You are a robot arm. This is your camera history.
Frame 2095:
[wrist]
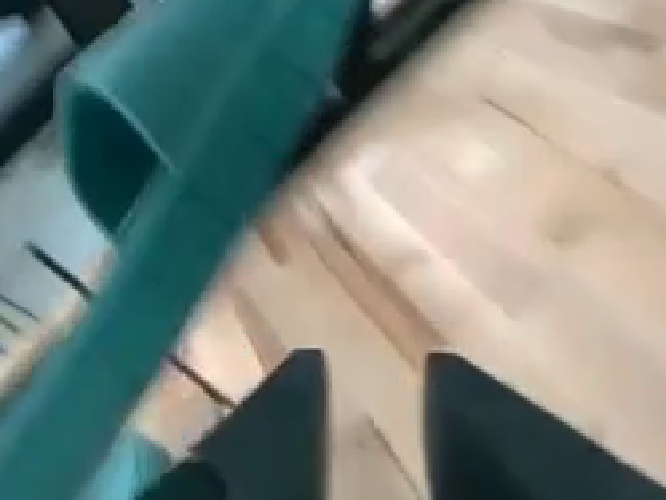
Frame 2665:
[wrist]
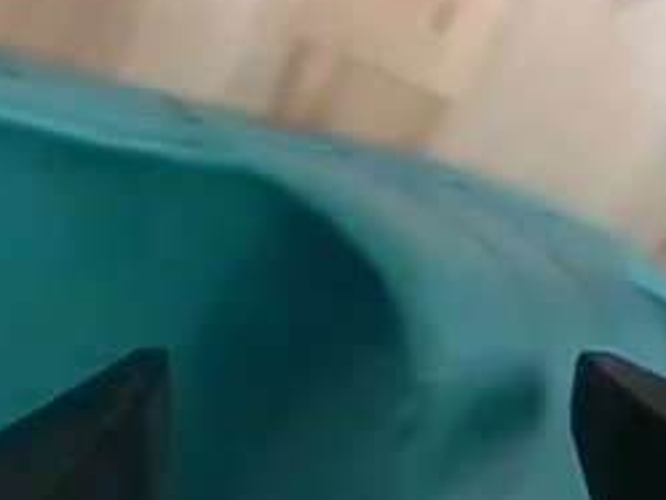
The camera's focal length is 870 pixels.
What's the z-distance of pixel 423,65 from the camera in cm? Estimated at 18 cm.
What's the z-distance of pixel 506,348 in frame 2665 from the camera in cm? Roughly 12 cm from the viewpoint.
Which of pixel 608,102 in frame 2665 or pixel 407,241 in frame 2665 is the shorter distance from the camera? pixel 407,241 in frame 2665
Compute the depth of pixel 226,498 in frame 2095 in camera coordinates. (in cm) Looks like 7 cm.
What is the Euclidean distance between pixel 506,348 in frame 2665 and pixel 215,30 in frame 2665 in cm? That's roughly 8 cm.
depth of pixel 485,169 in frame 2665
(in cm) Around 20 cm.
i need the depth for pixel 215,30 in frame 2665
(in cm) Its depth is about 15 cm.
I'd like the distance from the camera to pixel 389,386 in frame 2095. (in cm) Its depth is about 48 cm.
